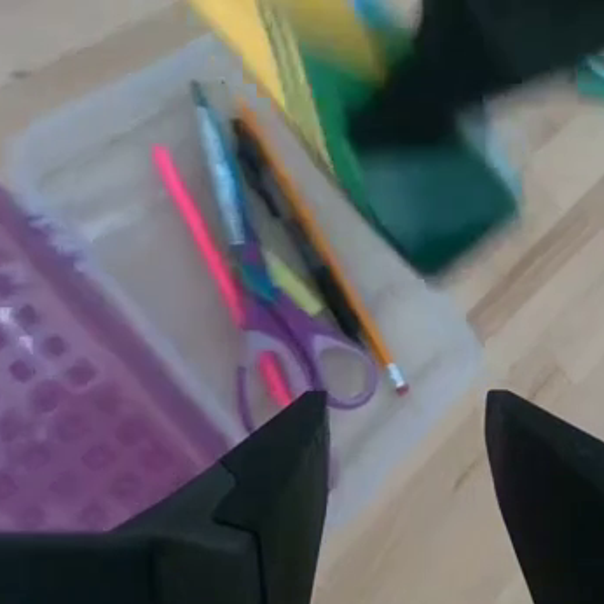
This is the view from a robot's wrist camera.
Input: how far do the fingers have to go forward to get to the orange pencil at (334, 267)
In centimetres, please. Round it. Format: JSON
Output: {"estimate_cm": 20}
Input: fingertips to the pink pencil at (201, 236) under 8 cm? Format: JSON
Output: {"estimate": false}
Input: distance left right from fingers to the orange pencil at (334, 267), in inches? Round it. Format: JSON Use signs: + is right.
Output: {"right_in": -1}
